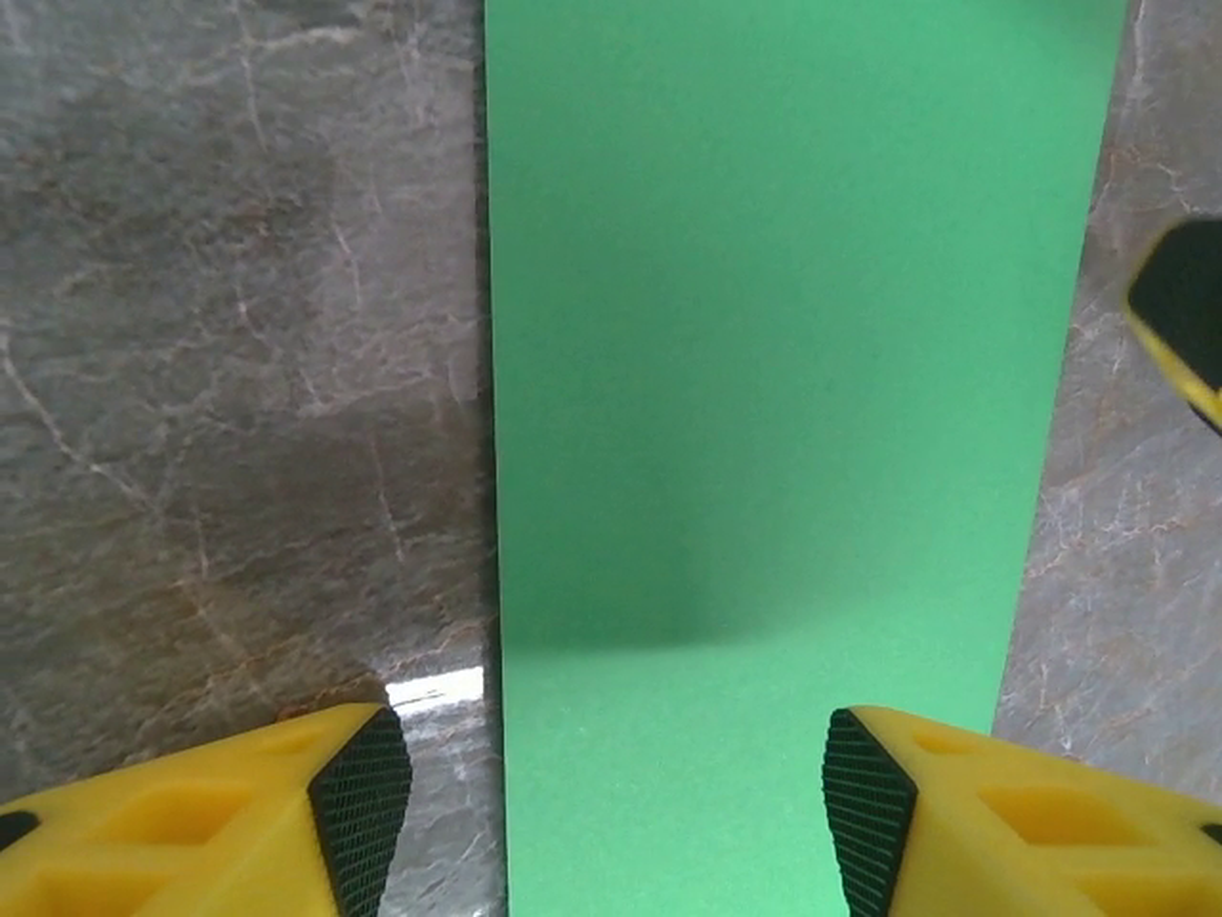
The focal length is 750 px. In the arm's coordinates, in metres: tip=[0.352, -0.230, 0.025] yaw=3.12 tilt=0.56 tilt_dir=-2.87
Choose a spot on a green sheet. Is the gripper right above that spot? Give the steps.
Green sheet: at (787, 220)
Spot straight below the gripper: (565, 689)
Gap right in the picture ≈ 0.035 m
Gap up in the picture ≈ 0.062 m
Picture right, in the arm's axes = (cos(yaw), sin(yaw)) = (cos(3.12), sin(3.12)) = (-1.000, 0.022)
Picture up, in the arm's axes = (-sin(yaw), cos(yaw)) = (-0.022, -1.000)
Move = gap right · picture right + gap up · picture up = 0.035 · (-1.000, 0.022) + 0.062 · (-0.022, -1.000) = (-0.036, -0.061) m
Target = tip + move = (0.352, -0.230) + (-0.036, -0.061) = (0.316, -0.291) m
Length of the move = √((-0.036)² + (-0.061)²) = 0.071 m
Lined up (within 0.02 m)? 0.071 ≥ 0.02, so no
